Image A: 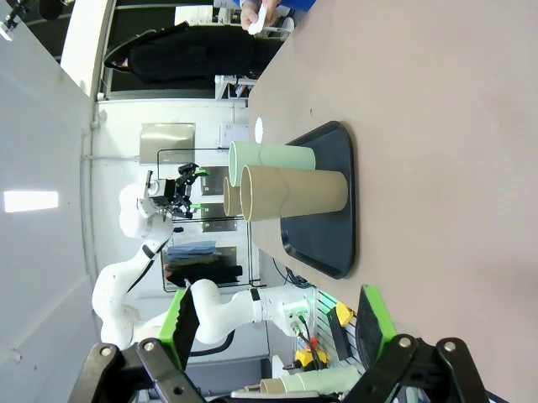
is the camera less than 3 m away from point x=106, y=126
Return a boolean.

False

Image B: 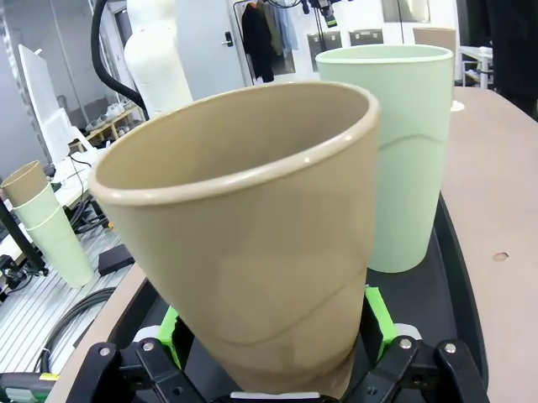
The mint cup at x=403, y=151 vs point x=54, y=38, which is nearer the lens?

The mint cup at x=403, y=151

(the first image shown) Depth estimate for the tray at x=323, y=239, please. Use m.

0.55 m

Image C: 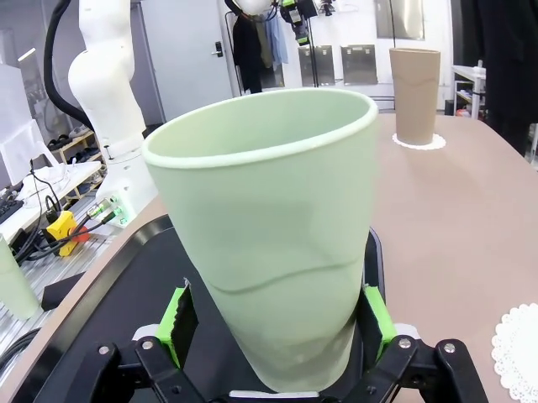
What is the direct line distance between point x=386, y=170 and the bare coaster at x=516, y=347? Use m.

0.29 m

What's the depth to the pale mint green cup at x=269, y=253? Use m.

0.08 m

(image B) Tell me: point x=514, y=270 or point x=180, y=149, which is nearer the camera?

Point x=180, y=149

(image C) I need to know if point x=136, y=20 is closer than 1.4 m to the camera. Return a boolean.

False

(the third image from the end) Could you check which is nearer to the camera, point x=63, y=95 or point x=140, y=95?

Point x=63, y=95

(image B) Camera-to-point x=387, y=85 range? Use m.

0.13 m

